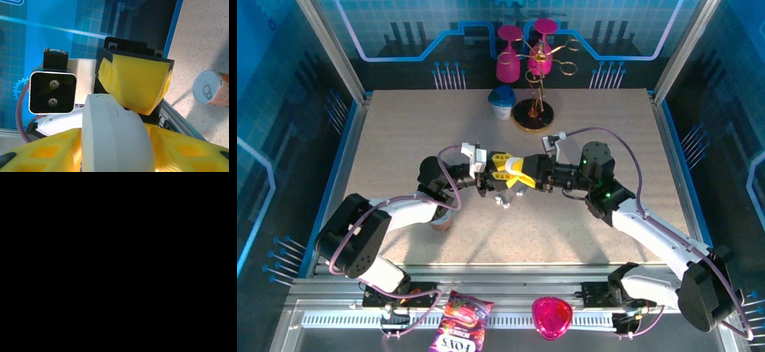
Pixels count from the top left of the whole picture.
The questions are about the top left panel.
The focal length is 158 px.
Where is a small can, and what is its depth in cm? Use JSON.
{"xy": [218, 89], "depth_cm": 30.5}
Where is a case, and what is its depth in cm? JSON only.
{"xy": [115, 136], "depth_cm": 6.3}
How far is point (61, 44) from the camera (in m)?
0.680
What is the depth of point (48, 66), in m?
0.151
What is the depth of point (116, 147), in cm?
6.0
